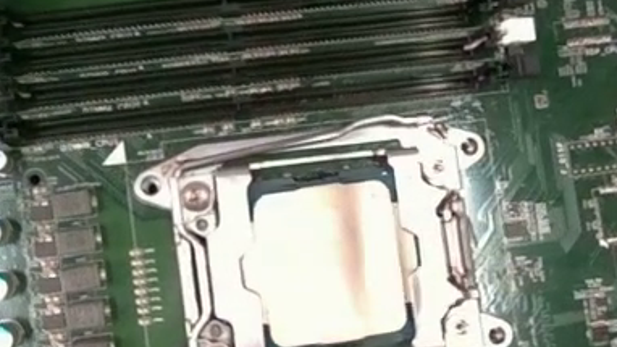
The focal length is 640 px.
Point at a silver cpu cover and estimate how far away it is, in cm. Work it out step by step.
Position in the image: (323, 241)
Edges: (182, 282), (471, 238)
Apparent size = √((471 − 182)² + (282 − 238)²) = 292 px
Actual size ≈ 8.3 cm
Depth = focal length × actual size ÷ apparent size = 640 × 8.3 ÷ 292 = 18.2 cm
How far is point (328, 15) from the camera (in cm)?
18.9
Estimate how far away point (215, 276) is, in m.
0.177
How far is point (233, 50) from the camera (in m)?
0.186
